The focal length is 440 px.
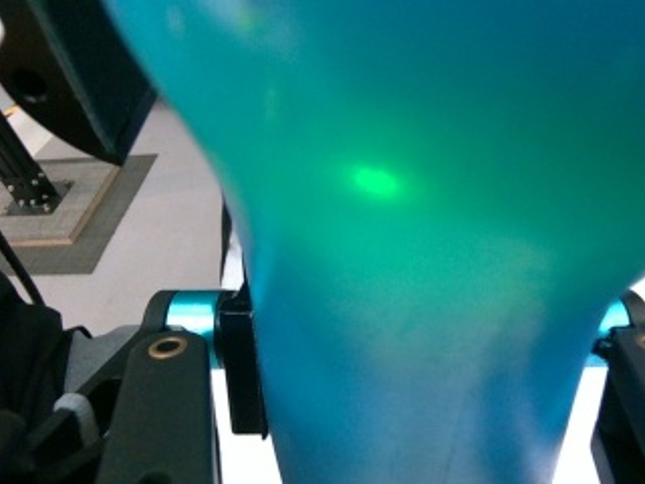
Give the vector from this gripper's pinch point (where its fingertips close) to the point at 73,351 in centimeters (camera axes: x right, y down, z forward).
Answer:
(-22.1, 8.6, 26.0)

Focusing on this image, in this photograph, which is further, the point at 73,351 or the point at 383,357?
the point at 73,351

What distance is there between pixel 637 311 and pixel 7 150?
1.891 metres

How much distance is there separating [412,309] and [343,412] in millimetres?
22

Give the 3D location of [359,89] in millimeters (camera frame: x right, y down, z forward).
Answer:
(4, -15, 44)

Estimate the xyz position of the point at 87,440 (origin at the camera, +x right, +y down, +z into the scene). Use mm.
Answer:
(-36, 31, 69)

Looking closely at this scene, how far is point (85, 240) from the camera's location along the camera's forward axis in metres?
1.549

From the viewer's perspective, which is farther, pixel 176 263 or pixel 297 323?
pixel 176 263

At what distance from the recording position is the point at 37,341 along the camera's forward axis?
1.202 feet

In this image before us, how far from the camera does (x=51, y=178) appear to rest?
6.028ft

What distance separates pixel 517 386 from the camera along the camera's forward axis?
0.062 meters

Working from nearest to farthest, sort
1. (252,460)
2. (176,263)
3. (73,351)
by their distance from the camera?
1. (252,460)
2. (73,351)
3. (176,263)

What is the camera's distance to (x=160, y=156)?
1.913 metres

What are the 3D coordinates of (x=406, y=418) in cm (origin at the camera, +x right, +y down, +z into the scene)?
(1.2, 2.6, 6.4)

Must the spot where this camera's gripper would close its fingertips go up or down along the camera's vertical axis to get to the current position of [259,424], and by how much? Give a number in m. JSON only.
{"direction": "down", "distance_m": 0.032}

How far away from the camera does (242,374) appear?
8.7cm

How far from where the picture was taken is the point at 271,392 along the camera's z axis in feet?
0.252

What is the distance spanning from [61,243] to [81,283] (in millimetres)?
239

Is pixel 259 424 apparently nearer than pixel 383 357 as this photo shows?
No

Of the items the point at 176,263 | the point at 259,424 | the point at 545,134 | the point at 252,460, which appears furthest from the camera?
the point at 176,263

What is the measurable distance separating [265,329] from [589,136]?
0.051 m

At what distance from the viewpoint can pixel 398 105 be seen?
0.144ft

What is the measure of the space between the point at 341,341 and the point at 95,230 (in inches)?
67.79

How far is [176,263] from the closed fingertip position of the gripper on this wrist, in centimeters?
139.9

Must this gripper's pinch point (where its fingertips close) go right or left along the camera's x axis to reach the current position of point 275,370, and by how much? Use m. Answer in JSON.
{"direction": "left", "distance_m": 0.021}

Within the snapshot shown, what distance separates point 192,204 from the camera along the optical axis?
164.0 centimetres

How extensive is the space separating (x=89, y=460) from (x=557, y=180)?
0.066m
